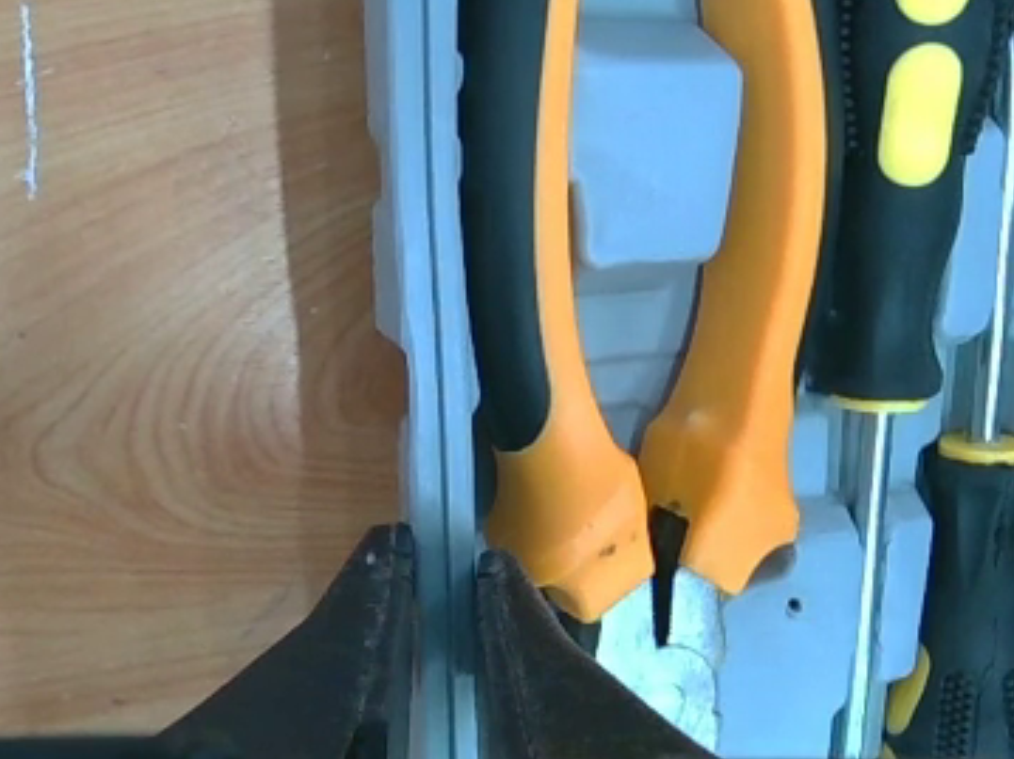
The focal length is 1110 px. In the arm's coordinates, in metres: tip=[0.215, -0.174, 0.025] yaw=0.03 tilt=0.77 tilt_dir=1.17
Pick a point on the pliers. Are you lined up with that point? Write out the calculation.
Pliers: pixel (755, 308)
Where the gripper would land if it went straight down: (402, 533)
Offset right in the image ≈ 0.043 m
Offset up in the image ≈ 0.035 m
Image right, in the arm's axes = (cos(yaw), sin(yaw)) = (cos(0.03), sin(0.03)) = (1.000, 0.030)
Image up, in the arm's axes = (-sin(yaw), cos(yaw)) = (-0.030, 1.000)
Move = offset right × image right + offset up × image up = 0.043 × (1.000, 0.030) + 0.035 × (-0.030, 1.000) = (0.042, 0.036) m
New position = tip + move = (0.215, -0.174) + (0.042, 0.036) = (0.257, -0.138) m
Length of the move = √(0.042² + 0.036²) = 0.055 m
Lined up (within 0.02 m)? 0.055 ≥ 0.02, so no
